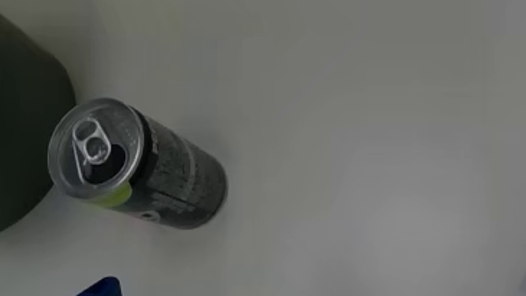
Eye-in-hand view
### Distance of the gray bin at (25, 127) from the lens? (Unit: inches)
Approx. 13.9 inches

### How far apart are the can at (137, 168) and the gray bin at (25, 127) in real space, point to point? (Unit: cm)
Approx. 13.2 centimeters

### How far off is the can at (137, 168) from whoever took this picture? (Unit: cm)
Approx. 27.0 centimeters

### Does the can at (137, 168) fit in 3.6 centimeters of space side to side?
No

